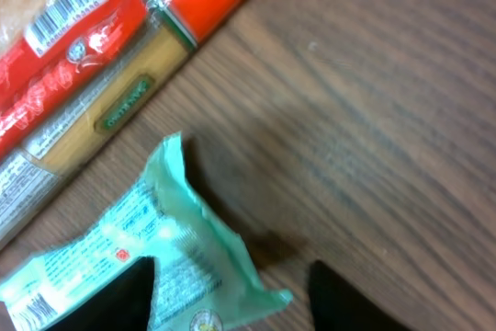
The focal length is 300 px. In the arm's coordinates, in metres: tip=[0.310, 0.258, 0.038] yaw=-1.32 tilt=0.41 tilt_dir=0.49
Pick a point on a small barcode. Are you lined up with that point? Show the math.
Small barcode: pixel (35, 316)
Going straight down, the gripper lands at: (236, 254)
Gap right in the picture ≈ -0.092 m
Gap up in the picture ≈ -0.035 m
Picture right, in the arm's axes = (cos(yaw), sin(yaw)) = (cos(-1.32), sin(-1.32)) = (0.248, -0.969)
Picture up, in the arm's axes = (-sin(yaw), cos(yaw)) = (0.969, 0.248)
Move = gap right · picture right + gap up · picture up = -0.092 · (0.248, -0.969) + (-0.035) · (0.969, 0.248) = (-0.057, 0.080) m
Target = tip + move = (0.310, 0.258) + (-0.057, 0.080) = (0.253, 0.338) m
Distance to move = √((-0.057)² + 0.080²) = 0.098 m
Lined up (within 0.02 m)? 0.098 ≥ 0.02, so no
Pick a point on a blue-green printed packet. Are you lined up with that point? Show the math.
Blue-green printed packet: pixel (162, 224)
Going straight down, the gripper lands at: (236, 254)
Gap right in the picture ≈ -0.028 m
Gap up in the picture ≈ 0.011 m
Picture right, in the arm's axes = (cos(yaw), sin(yaw)) = (cos(-1.32), sin(-1.32)) = (0.248, -0.969)
Picture up, in the arm's axes = (-sin(yaw), cos(yaw)) = (0.969, 0.248)
Move = gap right · picture right + gap up · picture up = -0.028 · (0.248, -0.969) + 0.011 · (0.969, 0.248) = (0.004, 0.030) m
Target = tip + move = (0.310, 0.258) + (0.004, 0.030) = (0.314, 0.288) m
Distance to move = √(0.004² + 0.030²) = 0.030 m
Lined up (within 0.02 m)? 0.030 ≥ 0.02, so no
